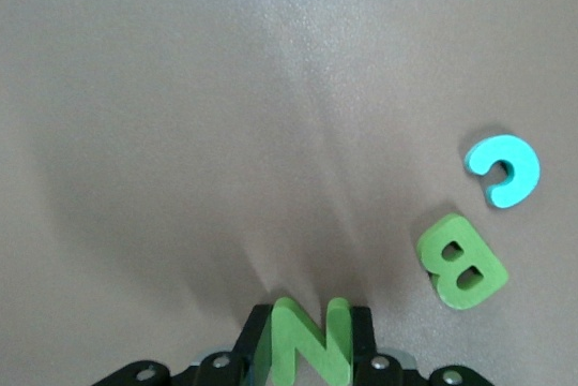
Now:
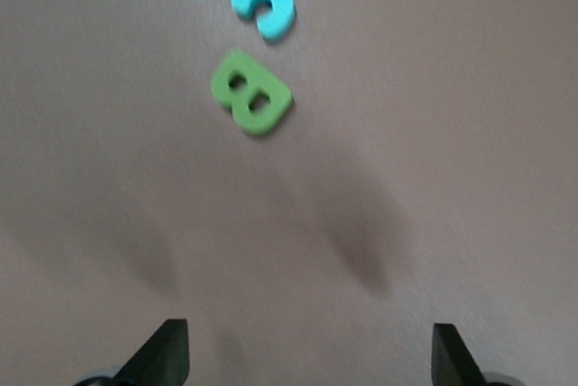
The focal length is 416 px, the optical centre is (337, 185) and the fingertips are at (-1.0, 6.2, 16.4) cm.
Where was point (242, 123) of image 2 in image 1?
[445, 298]
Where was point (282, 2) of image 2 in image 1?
[526, 178]
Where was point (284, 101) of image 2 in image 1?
[497, 285]
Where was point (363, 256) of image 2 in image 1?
out of view
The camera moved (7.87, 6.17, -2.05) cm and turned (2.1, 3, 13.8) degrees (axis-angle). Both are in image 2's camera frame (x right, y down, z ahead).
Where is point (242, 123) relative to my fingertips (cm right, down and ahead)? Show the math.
In image 1: (445, 298)
Lens distortion: small
With the camera's turn undone = (445, 298) rotated by (-2.1, -3, -13.8) degrees = (449, 286)
Shift in x = 449 - 242 = 207 px
Pixels from centre = 449 - 337 = 112 px
Depth = (focal length * move right - pixels from centre * move ahead) / shift = (416 * 7.87 - 112 * (-2.05)) / 207 = (3273.92 - (-229.6)) / 207 = 3503.52 / 207 = 16.9 cm
Right of the camera = (x - centre x) * depth / focal length = (242 - 337) * 16.9 / 416 = -3.9 cm
Down from the camera = (y - centre y) * depth / focal length = (123 - 185) * 16.9 / 416 = -2.5 cm
From the fingertips = (right, down, depth) - fingertips = (-3.9, -2.5, 16.9) - (-1.0, 6.2, 16.4) = (-2.9, -8.7, 0.5) cm
Between the fingers? no
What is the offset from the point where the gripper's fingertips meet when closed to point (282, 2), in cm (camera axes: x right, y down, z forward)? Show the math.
In image 1: (526, 178)
Lens distortion: small
With the camera's turn undone = (526, 178) rotated by (-2.1, -3, -13.8) degrees = (495, 152)
Shift in x = 495 - 282 = 213 px
Pixels from centre = 495 - 337 = 158 px
Depth = (focal length * move right - pixels from centre * move ahead) / shift = (416 * 7.87 - 158 * (-2.05)) / 213 = (3273.92 - (-323.9)) / 213 = 3597.82 / 213 = 16.9 cm
Right of the camera = (x - centre x) * depth / focal length = (282 - 337) * 16.9 / 416 = -2.2 cm
Down from the camera = (y - centre y) * depth / focal length = (2 - 185) * 16.9 / 416 = -7.4 cm
From the fingertips = (right, down, depth) - fingertips = (-2.2, -7.4, 16.9) - (-1.0, 6.2, 16.4) = (-1.2, -13.6, 0.5) cm
Between the fingers? no
